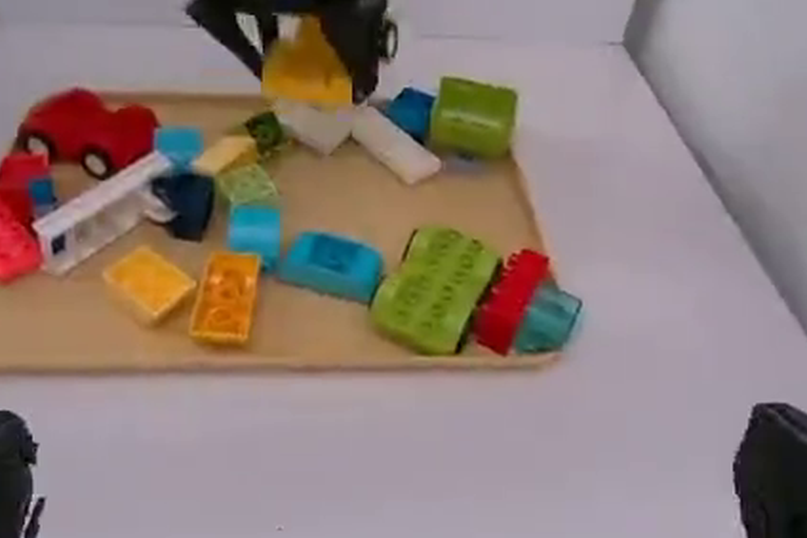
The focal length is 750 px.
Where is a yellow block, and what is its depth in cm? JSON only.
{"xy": [143, 280], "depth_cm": 44.3}
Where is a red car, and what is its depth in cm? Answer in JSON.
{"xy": [71, 124], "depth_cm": 53.8}
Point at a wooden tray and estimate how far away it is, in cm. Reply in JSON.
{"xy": [42, 324], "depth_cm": 43.7}
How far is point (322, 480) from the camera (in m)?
0.385
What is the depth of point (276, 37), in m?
0.441
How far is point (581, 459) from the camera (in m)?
0.411
